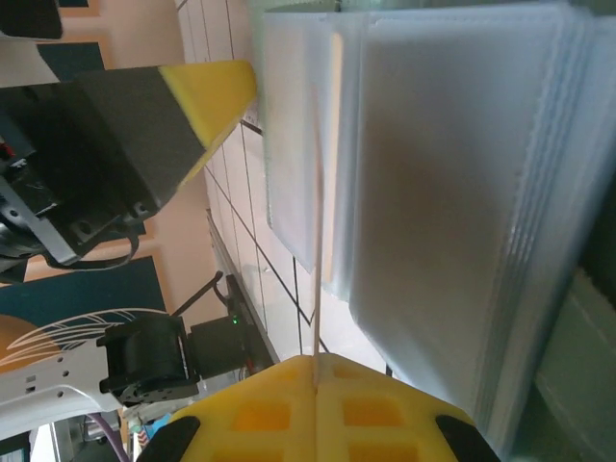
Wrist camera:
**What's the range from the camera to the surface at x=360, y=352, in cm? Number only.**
15.8

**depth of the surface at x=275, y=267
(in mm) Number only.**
273

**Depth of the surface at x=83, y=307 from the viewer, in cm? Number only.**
68.1

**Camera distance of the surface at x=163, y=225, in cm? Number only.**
66.6

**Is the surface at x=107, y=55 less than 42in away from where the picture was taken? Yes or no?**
Yes.

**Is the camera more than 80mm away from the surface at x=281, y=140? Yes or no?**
Yes.

